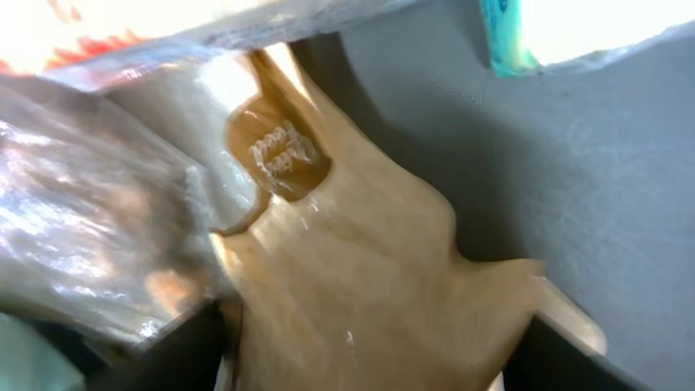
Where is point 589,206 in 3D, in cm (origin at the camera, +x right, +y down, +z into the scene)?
(5.7, 0.2, 8.2)

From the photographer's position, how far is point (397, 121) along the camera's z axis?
8.5 cm

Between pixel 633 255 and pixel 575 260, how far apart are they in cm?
1.3

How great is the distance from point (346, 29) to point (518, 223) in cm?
6.2

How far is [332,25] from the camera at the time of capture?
0.08 m

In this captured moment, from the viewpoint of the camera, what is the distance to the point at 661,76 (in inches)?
2.84

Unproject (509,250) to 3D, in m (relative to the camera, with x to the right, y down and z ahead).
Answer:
(0.041, 0.014, 0.089)

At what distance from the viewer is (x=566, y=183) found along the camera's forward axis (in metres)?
0.08

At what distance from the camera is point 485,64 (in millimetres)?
78

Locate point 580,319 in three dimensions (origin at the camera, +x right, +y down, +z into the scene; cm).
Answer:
(6.0, 3.2, 9.0)

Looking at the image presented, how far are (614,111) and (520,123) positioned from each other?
0.02 m

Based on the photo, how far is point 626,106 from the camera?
75mm

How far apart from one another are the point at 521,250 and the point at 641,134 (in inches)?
1.42

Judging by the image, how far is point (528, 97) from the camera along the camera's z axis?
0.256 ft

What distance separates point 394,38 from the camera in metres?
0.08

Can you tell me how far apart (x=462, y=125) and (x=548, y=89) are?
0.02m

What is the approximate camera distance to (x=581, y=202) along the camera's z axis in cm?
8.2

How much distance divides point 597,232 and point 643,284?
0.058 ft
